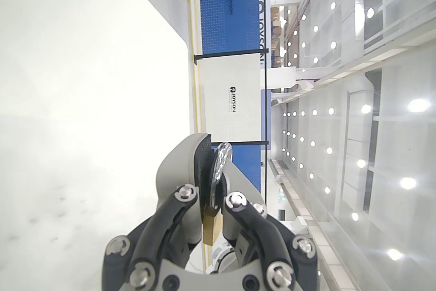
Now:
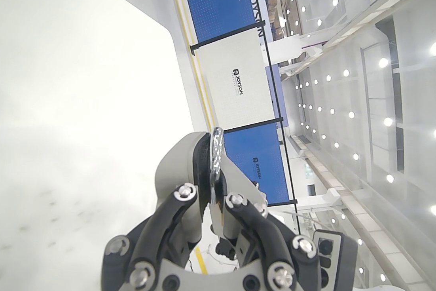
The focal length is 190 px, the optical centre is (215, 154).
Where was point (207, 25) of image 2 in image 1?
[215, 40]
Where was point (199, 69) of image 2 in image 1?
[198, 79]
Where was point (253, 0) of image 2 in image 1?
[261, 26]
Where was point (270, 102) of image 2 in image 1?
[259, 124]
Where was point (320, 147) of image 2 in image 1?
[296, 175]
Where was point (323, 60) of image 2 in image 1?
[313, 95]
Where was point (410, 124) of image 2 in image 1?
[380, 169]
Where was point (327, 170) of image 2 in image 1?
[298, 198]
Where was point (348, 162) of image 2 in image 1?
[319, 194]
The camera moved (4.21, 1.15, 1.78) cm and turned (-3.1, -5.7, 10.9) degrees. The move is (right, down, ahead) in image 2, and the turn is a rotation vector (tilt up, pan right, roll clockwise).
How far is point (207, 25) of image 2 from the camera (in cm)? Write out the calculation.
Same point in image 1: (215, 40)
Lens distortion: small
Without the rotation = (215, 40) rotated by (3.1, 5.7, -10.9) degrees = (211, 26)
Shift in x = 211 - 207 = 4 px, too small to triangulate
Estimated depth ≈ 278.9 cm
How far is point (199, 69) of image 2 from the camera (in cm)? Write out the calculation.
Same point in image 1: (198, 79)
Lens distortion: small
Without the rotation = (198, 79) rotated by (3.1, 5.7, -10.9) degrees = (202, 70)
Shift in x = 202 - 199 = 3 px, too small to triangulate
Estimated depth ≈ 305.0 cm
